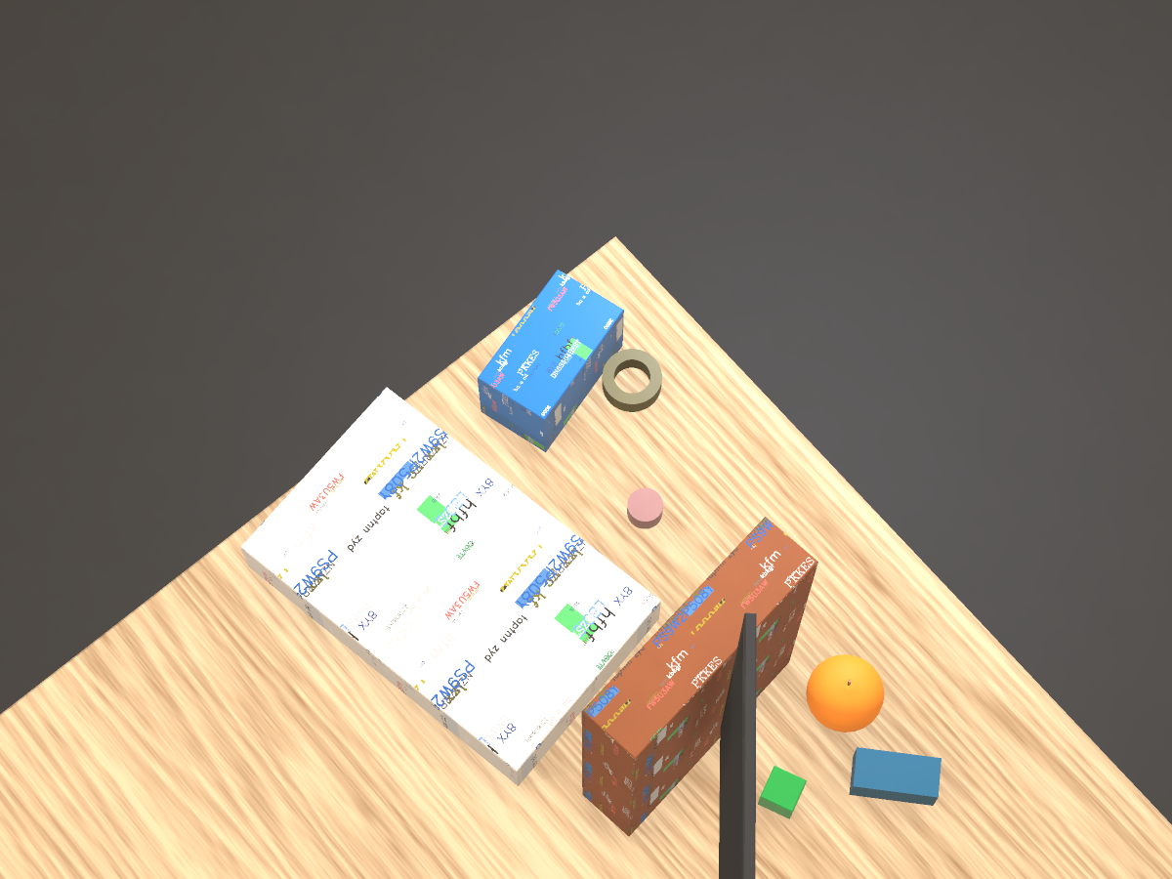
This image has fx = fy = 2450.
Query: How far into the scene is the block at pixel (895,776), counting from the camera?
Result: The camera is 2.01m from the block at pixel (895,776).
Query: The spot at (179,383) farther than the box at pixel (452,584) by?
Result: That's about 0.84m.
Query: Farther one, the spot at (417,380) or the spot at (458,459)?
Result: The spot at (417,380), by depth.
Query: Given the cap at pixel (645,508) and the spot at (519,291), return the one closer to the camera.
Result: Should be the cap at pixel (645,508).
